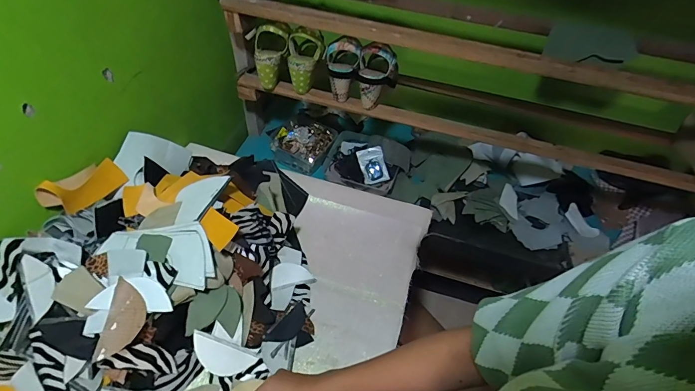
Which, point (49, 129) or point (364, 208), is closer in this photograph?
point (49, 129)

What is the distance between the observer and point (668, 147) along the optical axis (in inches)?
34.65

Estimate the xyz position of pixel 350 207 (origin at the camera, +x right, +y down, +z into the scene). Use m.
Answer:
(0.006, 0.028, 0.846)

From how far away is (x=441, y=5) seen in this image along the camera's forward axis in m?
0.799

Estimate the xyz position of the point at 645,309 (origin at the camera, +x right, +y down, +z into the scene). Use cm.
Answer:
(17.8, 6.8, 22.3)

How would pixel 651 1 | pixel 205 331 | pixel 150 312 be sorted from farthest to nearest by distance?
pixel 651 1 > pixel 205 331 > pixel 150 312

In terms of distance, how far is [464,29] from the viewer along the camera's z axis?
92.1 cm

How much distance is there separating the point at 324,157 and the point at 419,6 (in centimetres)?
45.0

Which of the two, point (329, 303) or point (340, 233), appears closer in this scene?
point (329, 303)

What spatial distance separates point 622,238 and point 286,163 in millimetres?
913

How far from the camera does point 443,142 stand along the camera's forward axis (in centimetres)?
108.8

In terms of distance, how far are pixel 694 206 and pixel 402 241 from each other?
2.767 ft

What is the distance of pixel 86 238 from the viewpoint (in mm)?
611

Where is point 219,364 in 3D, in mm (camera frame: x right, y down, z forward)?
(-205, 271, 600)

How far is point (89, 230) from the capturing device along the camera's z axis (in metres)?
0.617

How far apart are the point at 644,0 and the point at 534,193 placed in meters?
0.504

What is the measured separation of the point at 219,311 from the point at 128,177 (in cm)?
31.3

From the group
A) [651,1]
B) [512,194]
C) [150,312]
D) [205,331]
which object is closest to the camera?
[150,312]

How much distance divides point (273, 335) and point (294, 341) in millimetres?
38

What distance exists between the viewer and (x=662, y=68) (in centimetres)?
74.3

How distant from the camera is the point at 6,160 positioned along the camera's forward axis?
52.6 centimetres

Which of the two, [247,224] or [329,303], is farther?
[329,303]

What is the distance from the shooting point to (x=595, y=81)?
0.700m
